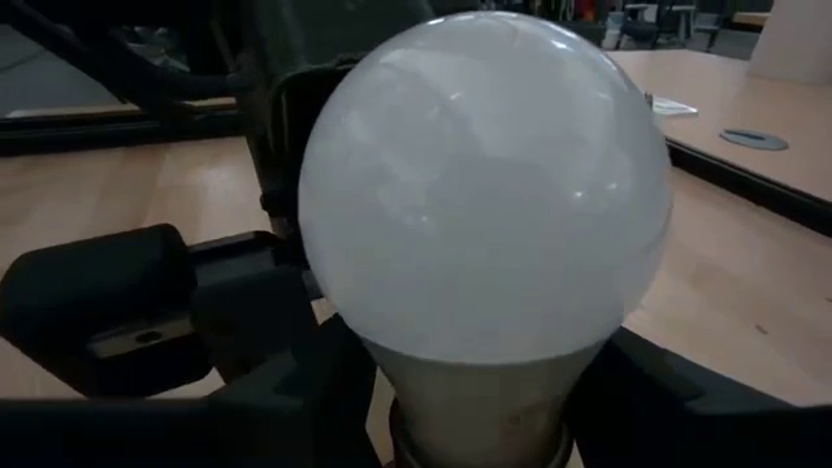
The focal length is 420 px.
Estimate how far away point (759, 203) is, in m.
0.38
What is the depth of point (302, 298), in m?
0.12
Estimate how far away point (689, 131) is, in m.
0.55
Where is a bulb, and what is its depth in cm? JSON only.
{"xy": [484, 187], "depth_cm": 5.1}
